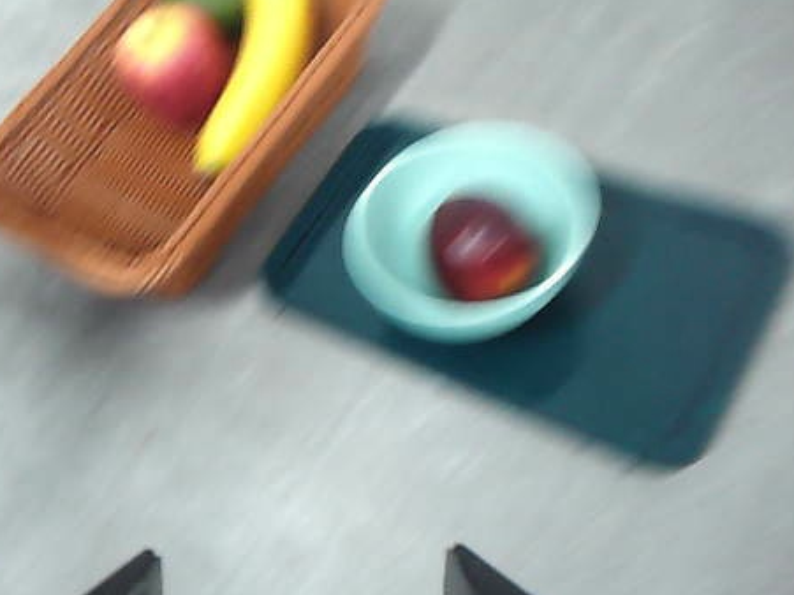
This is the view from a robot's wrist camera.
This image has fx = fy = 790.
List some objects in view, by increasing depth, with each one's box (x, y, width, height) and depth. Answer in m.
1. dark red apple: [430, 197, 110, 104]; 0.406 m
2. dark green tray: [264, 121, 528, 345]; 0.411 m
3. light green bowl: [343, 121, 257, 222]; 0.419 m
4. red yellow apple: [113, 4, 121, 125]; 0.519 m

